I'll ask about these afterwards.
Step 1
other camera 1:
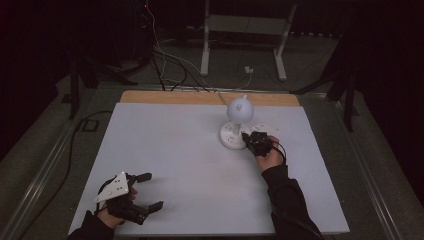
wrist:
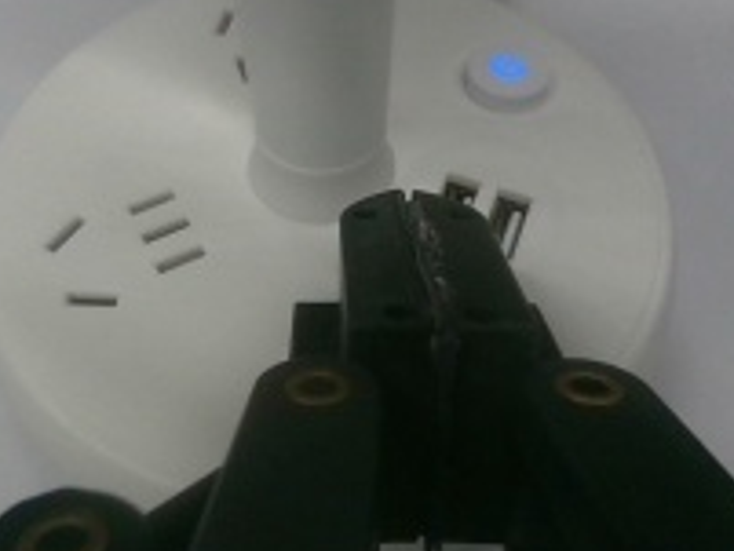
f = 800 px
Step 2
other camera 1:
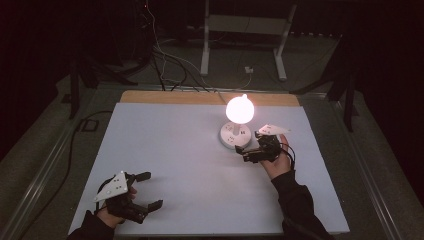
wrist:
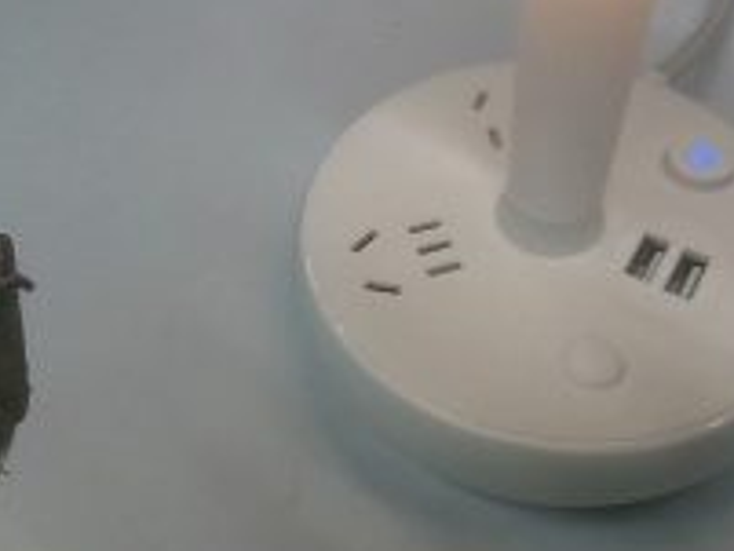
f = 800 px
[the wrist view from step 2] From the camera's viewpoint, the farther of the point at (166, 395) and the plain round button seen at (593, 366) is the point at (166, 395).
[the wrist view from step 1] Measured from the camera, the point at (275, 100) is 11.3cm away.
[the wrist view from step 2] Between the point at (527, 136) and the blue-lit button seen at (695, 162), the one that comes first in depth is the point at (527, 136).
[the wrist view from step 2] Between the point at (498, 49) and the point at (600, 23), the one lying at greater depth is the point at (498, 49).
